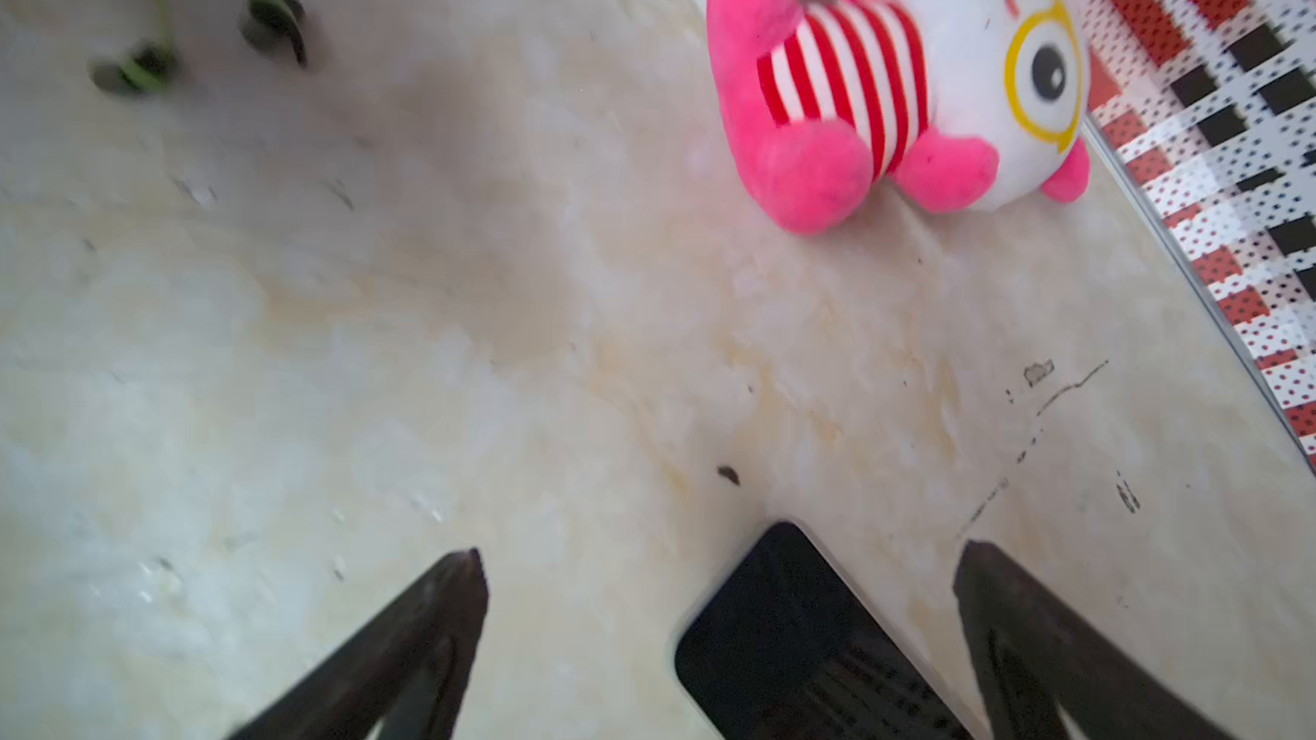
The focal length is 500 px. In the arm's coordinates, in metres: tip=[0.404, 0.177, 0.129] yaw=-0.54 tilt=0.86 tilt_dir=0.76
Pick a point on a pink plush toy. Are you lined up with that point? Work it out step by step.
Pink plush toy: pixel (924, 82)
Where the gripper would land if it went straight down: (626, 548)
Offset right in the image ≈ 0.110 m
Offset up in the image ≈ 0.182 m
Image right, in the arm's axes = (cos(yaw), sin(yaw)) = (cos(-0.54), sin(-0.54)) = (0.858, -0.514)
Image up, in the arm's axes = (-sin(yaw), cos(yaw)) = (0.514, 0.858)
Move = offset right × image right + offset up × image up = 0.110 × (0.858, -0.514) + 0.182 × (0.514, 0.858) = (0.188, 0.100) m
Target = tip + move = (0.404, 0.177) + (0.188, 0.100) = (0.592, 0.277) m
Distance to move = √(0.188² + 0.100²) = 0.213 m
Lined up (within 0.02 m)? 0.213 ≥ 0.02, so no
